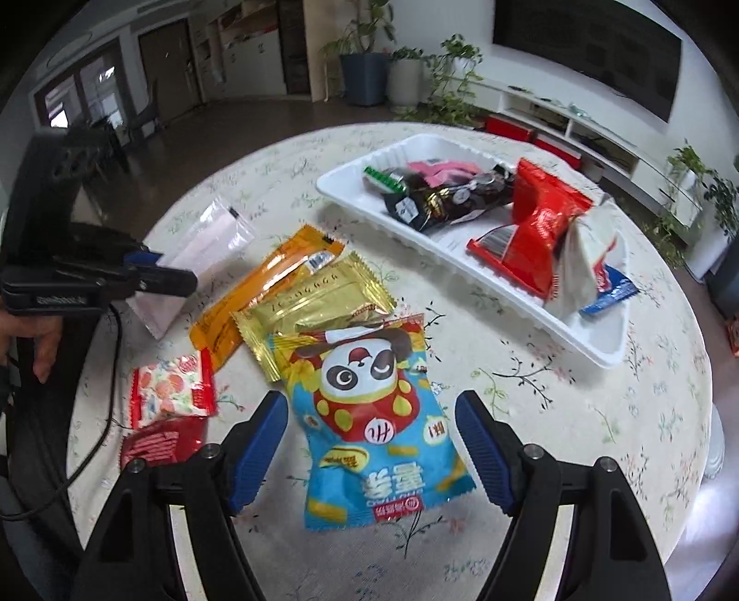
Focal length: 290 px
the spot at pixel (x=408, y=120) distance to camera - 164.4 centimetres
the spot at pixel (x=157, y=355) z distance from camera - 16.7 centimetres
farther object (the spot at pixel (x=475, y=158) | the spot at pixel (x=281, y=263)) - The spot at pixel (x=475, y=158)
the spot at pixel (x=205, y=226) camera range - 16.8 centimetres
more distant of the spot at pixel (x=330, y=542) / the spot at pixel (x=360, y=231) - The spot at pixel (x=360, y=231)
